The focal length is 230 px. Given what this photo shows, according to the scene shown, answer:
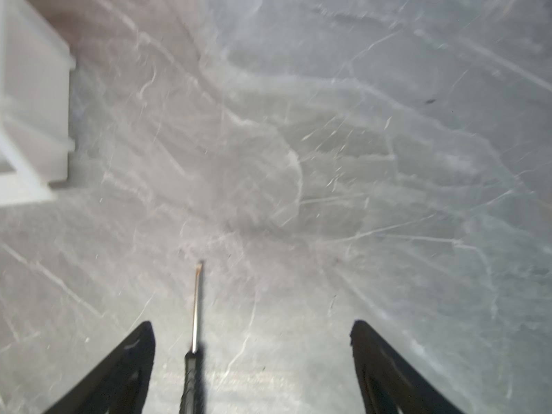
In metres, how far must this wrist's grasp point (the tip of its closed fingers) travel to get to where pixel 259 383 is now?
0.150

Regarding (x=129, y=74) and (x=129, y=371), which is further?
(x=129, y=74)

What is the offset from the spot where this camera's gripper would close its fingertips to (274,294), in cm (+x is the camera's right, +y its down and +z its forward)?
(0.7, 2.8, 12.5)

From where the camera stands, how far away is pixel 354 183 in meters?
0.241

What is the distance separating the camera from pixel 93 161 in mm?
222

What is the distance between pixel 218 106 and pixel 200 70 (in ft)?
0.151

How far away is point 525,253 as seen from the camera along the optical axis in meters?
0.243

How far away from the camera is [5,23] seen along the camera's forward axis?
15.5 centimetres

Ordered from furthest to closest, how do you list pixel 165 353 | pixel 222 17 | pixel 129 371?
pixel 222 17
pixel 165 353
pixel 129 371

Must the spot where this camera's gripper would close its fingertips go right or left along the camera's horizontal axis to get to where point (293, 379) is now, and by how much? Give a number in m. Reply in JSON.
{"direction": "right", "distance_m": 0.024}

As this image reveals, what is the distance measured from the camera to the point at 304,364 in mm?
214

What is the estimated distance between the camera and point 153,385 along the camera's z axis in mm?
201

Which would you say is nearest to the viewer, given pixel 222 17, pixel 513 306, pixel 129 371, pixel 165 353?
pixel 129 371

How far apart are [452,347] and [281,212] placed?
188 millimetres

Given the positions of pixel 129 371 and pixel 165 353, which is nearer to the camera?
pixel 129 371

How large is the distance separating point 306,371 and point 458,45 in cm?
35.3

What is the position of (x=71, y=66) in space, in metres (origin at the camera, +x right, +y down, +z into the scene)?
(-0.223, -0.144, 0.228)

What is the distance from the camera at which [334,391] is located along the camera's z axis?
0.213 meters

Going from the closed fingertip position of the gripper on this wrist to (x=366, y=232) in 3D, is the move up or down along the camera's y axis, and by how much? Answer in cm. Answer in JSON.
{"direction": "up", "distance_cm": 2.5}

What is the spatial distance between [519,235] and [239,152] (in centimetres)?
27.9

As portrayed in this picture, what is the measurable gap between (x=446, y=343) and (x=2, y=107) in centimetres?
40.1

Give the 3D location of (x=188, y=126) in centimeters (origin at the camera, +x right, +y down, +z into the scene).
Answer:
(-9.3, -8.0, 23.6)

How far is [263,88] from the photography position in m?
0.248

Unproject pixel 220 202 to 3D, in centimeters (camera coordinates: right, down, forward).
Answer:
(-5.7, -0.4, 22.8)

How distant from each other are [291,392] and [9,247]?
0.979ft

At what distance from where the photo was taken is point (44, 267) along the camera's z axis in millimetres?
205

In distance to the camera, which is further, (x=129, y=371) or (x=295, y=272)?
(x=295, y=272)
